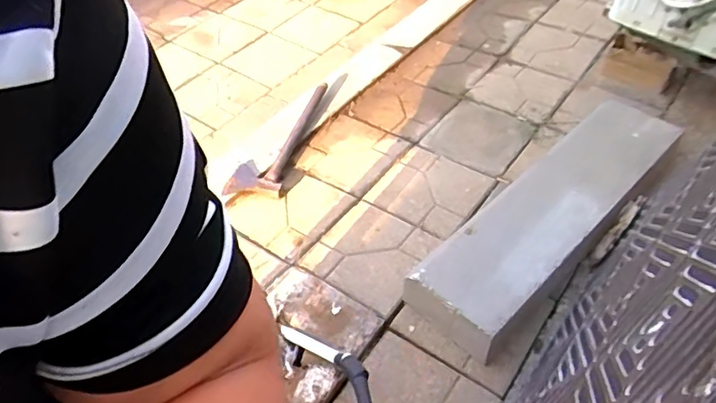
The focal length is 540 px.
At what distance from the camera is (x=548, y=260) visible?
94.6 cm

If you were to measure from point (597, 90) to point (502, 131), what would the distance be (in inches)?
11.96

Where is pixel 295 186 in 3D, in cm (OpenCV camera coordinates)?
(-14.1, -3.3, 123.7)

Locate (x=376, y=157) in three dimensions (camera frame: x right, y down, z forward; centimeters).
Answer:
(4.3, -10.5, 130.1)

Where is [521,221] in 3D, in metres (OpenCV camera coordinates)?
(0.312, 0.037, 1.040)

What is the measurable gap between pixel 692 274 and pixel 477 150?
75.3 centimetres

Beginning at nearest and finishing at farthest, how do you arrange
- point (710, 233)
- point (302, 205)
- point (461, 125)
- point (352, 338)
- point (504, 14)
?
1. point (710, 233)
2. point (352, 338)
3. point (302, 205)
4. point (461, 125)
5. point (504, 14)

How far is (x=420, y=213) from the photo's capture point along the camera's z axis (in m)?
1.17

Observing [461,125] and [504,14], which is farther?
[504,14]

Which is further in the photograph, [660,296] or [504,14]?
[504,14]

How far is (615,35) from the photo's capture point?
1448 mm

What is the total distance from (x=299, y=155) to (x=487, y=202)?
45.2 centimetres

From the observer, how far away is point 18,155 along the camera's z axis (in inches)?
5.33

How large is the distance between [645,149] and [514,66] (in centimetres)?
46.7

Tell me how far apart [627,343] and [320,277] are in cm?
59.6

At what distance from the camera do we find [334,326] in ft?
3.23

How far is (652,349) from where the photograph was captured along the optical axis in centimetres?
54.7

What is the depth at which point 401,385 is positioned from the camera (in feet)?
3.04

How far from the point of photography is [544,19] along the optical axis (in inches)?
63.79

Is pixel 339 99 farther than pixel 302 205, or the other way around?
pixel 339 99

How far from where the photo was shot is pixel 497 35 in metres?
1.62

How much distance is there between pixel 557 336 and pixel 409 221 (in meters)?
0.38

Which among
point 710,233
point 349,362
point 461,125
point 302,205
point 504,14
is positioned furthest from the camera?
point 504,14
